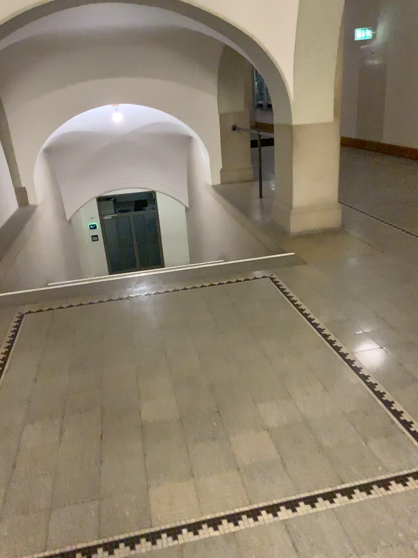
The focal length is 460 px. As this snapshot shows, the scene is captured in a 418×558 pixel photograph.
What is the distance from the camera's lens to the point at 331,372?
2.62m

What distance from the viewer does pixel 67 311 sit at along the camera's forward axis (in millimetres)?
3686

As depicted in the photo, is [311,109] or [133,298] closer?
[133,298]

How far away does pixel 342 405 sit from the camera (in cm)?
235

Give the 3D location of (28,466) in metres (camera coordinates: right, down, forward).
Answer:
(-0.83, 0.89, 2.12)

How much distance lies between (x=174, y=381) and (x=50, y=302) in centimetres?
166

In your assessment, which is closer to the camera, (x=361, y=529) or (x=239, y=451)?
(x=361, y=529)

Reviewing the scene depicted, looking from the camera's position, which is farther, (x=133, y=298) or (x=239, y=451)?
(x=133, y=298)

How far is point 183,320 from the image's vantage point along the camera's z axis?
3.39 metres

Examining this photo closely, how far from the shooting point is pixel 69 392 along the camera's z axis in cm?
263

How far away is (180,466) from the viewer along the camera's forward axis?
2.05m

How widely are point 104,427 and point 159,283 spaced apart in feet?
5.95

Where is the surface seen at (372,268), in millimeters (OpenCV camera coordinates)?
(1419, -41, 3990)

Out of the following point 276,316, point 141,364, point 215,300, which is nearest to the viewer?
point 141,364

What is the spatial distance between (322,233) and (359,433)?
10.2ft

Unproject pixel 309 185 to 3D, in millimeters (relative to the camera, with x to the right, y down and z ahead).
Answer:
(1092, -946, 4988)

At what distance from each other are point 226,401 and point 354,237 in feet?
9.58

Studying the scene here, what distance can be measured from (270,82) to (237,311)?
8.56ft

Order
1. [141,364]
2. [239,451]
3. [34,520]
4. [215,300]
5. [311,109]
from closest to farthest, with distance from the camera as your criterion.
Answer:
[34,520], [239,451], [141,364], [215,300], [311,109]

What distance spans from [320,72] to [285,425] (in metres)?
3.64

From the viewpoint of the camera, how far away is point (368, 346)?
283 cm

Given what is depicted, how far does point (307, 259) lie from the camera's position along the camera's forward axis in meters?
4.30

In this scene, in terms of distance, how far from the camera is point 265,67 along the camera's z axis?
15.2 feet
